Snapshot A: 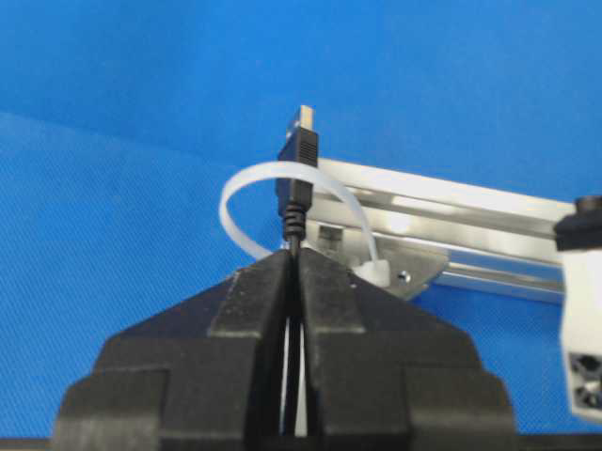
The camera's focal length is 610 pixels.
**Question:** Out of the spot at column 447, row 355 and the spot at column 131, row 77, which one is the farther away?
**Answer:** the spot at column 131, row 77

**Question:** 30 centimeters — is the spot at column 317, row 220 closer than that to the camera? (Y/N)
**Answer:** Y

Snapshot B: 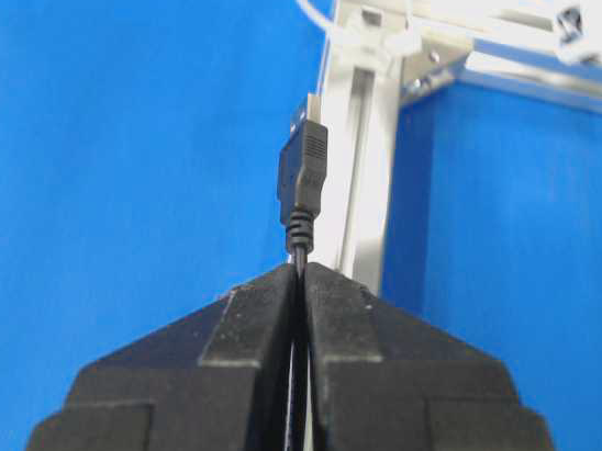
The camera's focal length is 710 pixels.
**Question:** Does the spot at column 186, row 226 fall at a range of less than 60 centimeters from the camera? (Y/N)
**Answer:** Y

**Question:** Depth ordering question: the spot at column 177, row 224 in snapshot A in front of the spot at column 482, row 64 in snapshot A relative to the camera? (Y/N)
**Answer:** Y

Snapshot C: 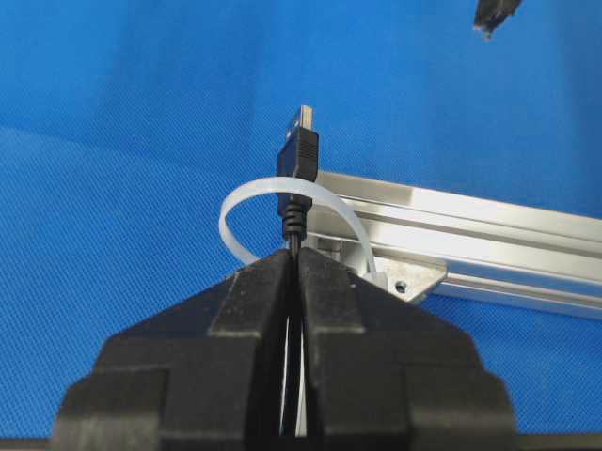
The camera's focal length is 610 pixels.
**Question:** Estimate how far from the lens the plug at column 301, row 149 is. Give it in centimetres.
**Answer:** approximately 15.8 centimeters

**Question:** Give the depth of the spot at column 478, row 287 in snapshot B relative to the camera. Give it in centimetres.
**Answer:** approximately 26.7 centimeters

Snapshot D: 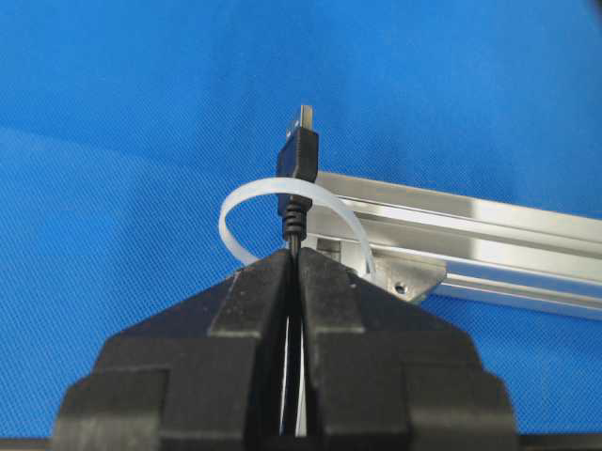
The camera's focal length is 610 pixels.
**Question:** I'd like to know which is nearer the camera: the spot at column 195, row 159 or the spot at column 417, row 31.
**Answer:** the spot at column 195, row 159

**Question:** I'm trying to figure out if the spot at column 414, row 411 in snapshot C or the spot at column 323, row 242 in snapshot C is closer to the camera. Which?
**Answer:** the spot at column 414, row 411 in snapshot C

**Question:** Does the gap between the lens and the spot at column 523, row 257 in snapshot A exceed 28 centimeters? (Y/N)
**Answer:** N

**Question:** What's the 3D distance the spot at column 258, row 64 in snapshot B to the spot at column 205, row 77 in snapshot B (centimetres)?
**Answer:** approximately 2.4 centimeters

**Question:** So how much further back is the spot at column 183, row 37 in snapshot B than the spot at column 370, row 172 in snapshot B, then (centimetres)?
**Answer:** approximately 5.1 centimeters

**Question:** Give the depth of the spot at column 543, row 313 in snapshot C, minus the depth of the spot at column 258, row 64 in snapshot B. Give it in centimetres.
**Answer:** -5.8 centimeters

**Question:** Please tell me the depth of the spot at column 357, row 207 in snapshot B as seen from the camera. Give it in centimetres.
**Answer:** approximately 24.5 centimeters

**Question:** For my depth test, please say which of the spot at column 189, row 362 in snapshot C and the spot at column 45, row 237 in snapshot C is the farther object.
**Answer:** the spot at column 45, row 237 in snapshot C

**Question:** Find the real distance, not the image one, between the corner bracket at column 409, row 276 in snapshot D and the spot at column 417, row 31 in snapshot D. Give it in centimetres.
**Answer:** approximately 16.5 centimeters

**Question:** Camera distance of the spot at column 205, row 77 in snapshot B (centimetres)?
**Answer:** approximately 29.2 centimeters

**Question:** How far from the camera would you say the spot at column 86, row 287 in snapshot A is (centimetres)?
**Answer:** approximately 21.5 centimeters

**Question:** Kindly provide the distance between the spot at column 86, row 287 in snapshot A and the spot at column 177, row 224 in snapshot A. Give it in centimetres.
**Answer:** approximately 4.1 centimeters

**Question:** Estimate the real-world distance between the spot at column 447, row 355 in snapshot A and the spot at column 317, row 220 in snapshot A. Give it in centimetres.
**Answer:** approximately 12.6 centimeters

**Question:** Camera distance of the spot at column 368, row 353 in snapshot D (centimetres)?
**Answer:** approximately 8.9 centimeters

